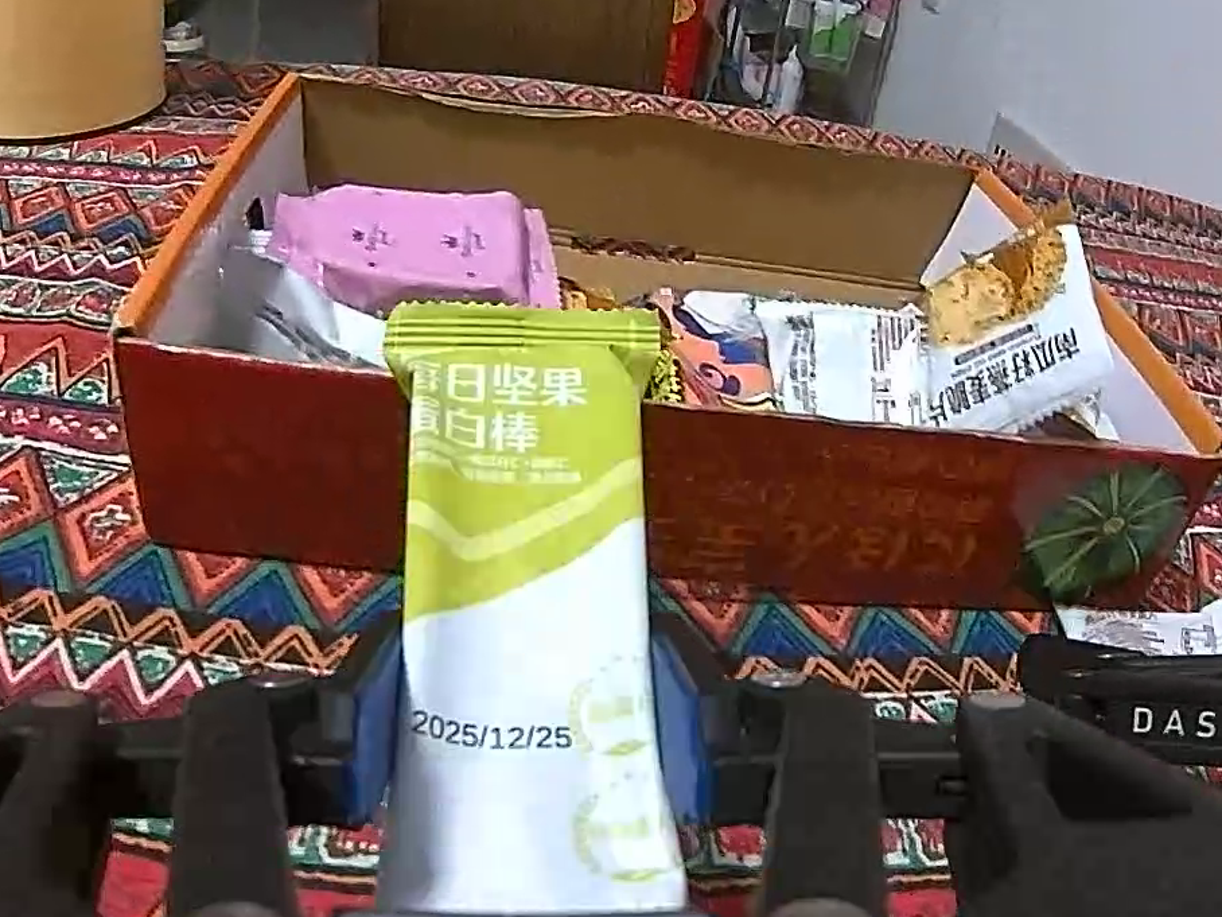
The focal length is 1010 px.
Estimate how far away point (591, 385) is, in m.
0.173
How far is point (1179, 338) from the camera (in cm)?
48.2
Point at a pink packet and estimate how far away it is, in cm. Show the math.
Pixel: (370, 245)
Endpoints: (269, 249), (549, 249)
Span in pixels = 549 − 269 = 280 px
Real span ≈ 8.7 cm
Distance from the camera = focal length × real span / span in pixels = 1010 × 8.7 / 280 = 31.4 cm
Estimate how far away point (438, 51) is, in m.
1.108
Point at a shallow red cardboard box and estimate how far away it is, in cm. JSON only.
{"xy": [273, 458], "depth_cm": 24.8}
